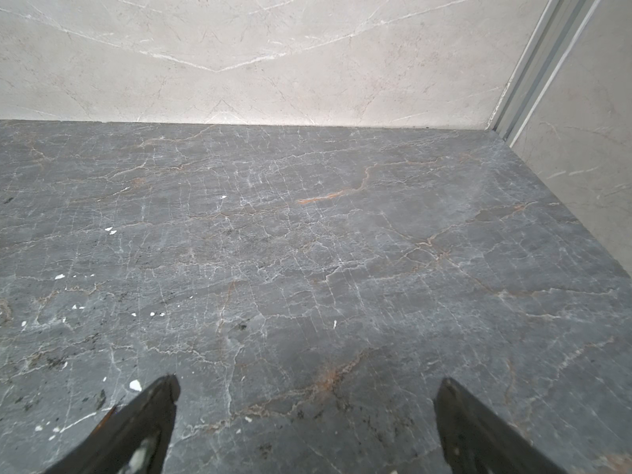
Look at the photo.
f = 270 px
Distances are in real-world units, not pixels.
Distance between the spot at pixel <72, 277> and the spot at pixel <266, 300> please
No need to be exact.
Answer:
0.16m.
whats closer to the camera the spot at pixel <266, 300> or the spot at pixel <615, 273>
Answer:
The spot at pixel <266, 300>.
Estimate the distance from the camera to the spot at pixel <42, 343>. No need to be exact.
Answer:
0.18m.
Compute the depth of the spot at pixel <378, 183> in camera coordinates. No need to be exact.
Answer:
0.32m.
camera to the spot at pixel <208, 91> distance pls
No need to be exact.
Answer:
0.40m.
Let me know the depth of the spot at pixel <72, 277>. No need to be exact.
Answer:
0.22m.
Please tell me the depth of the spot at pixel <229, 310> as seen from the camera. No need to be exact.
Answer:
0.20m.
